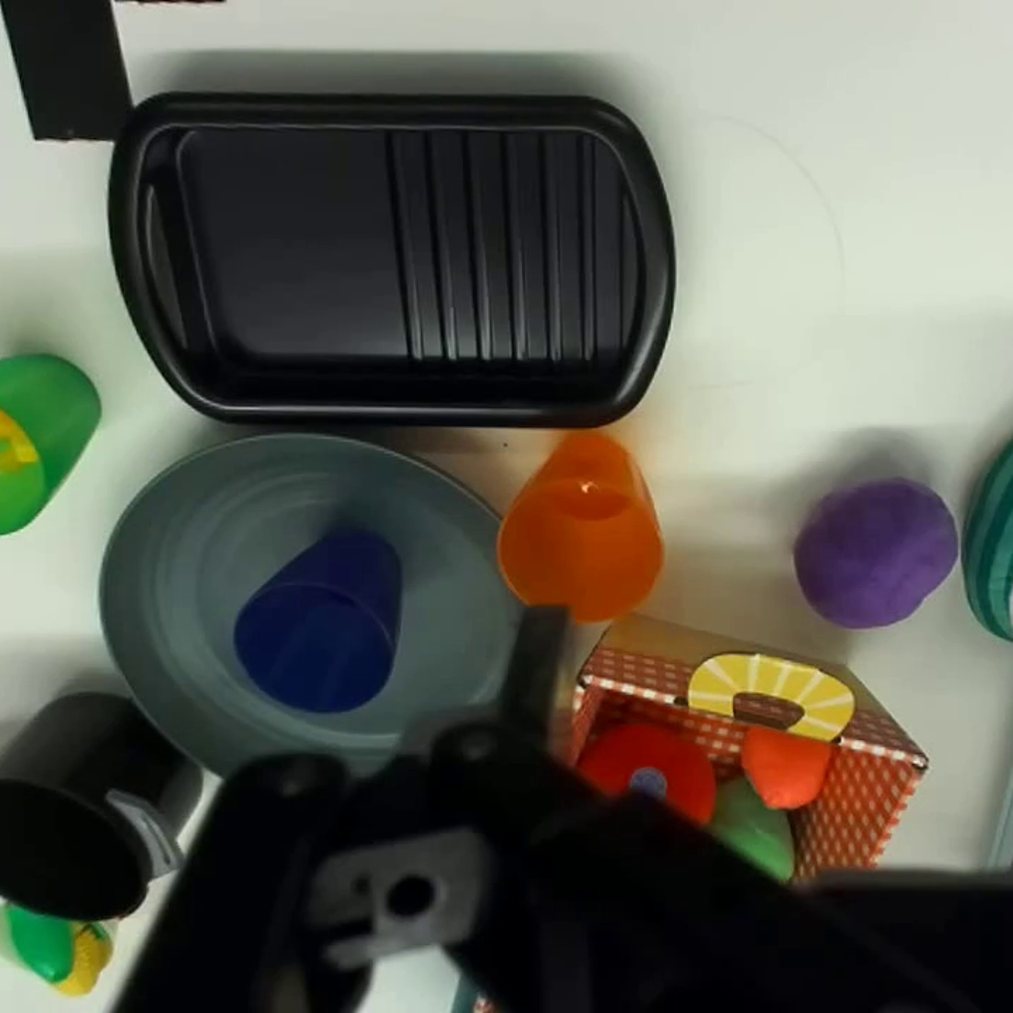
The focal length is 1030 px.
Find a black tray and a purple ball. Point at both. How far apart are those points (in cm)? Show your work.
Black tray: pixel (306, 241), depth ≈ 49.7 cm
Purple ball: pixel (875, 552), depth ≈ 49.8 cm
Offset across the image ≈ 31.2 cm
Depth offset = 49.8 - 49.7 = 0.1 cm
Distance = √(offset across the image² + depth offset²) = √(31.2² + 0.1²) = 31.2 cm
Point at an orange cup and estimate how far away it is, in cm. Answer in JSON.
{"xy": [583, 529], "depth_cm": 54.9}
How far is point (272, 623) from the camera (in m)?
0.49
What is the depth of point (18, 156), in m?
0.48
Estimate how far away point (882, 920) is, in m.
0.09
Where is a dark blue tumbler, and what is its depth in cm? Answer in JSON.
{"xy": [321, 625], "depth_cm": 48.9}
